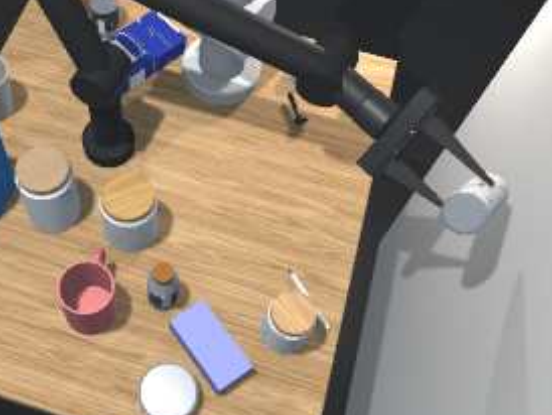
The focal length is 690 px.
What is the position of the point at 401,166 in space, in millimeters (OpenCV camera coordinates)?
(163, -55, 957)

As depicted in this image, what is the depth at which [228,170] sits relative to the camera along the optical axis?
3.845 ft

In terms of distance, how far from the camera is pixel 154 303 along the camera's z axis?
3.337 ft

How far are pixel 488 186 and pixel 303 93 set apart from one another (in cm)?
26.9

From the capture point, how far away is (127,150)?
3.684 feet

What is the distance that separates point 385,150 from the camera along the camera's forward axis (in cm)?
95.5

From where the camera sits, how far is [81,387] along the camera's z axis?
96.8 centimetres

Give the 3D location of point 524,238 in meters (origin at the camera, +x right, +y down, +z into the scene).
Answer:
(0.319, 0.041, 0.959)

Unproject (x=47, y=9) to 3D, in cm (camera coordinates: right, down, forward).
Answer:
(-29.3, -25.4, 86.0)

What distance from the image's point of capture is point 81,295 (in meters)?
1.026

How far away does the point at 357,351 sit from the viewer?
1821mm

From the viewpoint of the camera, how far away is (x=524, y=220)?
3.209 feet

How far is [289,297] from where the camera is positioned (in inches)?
38.68

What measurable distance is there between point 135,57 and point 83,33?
0.997 feet
